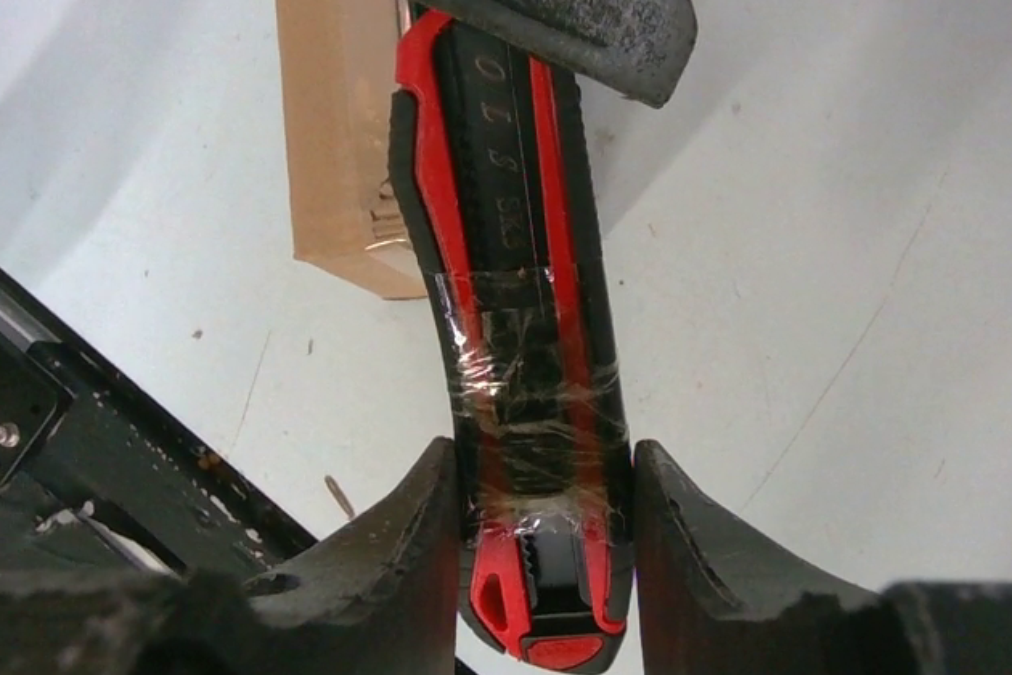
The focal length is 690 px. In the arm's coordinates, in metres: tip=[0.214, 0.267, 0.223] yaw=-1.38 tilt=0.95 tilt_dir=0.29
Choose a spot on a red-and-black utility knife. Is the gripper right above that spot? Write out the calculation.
Red-and-black utility knife: pixel (493, 190)
Spot straight below the gripper: (550, 450)
Offset right in the image: about -0.003 m
Offset up in the image: about 0.045 m
Image right, in the arm's axes = (cos(yaw), sin(yaw)) = (cos(-1.38), sin(-1.38)) = (0.190, -0.982)
Image up, in the arm's axes = (-sin(yaw), cos(yaw)) = (0.982, 0.190)
Move = offset right * image right + offset up * image up = -0.003 * (0.190, -0.982) + 0.045 * (0.982, 0.190) = (0.044, 0.011) m
New position = tip + move = (0.214, 0.267) + (0.044, 0.011) = (0.258, 0.278) m
Distance to move = sqrt(0.044^2 + 0.011^2) = 0.045 m
Lined up (within 0.02 m)? 0.045 >= 0.02, so no
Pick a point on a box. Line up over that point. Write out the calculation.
Box: pixel (336, 13)
Spot straight below the gripper: (550, 450)
Offset right in the image: about -0.095 m
Offset up in the image: about 0.161 m
Image right, in the arm's axes = (cos(yaw), sin(yaw)) = (cos(-1.38), sin(-1.38)) = (0.190, -0.982)
Image up, in the arm's axes = (-sin(yaw), cos(yaw)) = (0.982, 0.190)
Move = offset right * image right + offset up * image up = -0.095 * (0.190, -0.982) + 0.161 * (0.982, 0.190) = (0.140, 0.124) m
New position = tip + move = (0.214, 0.267) + (0.140, 0.124) = (0.354, 0.391) m
Distance to move = sqrt(0.140^2 + 0.124^2) = 0.187 m
Already lined up (within 0.02 m)? 0.187 >= 0.02, so no
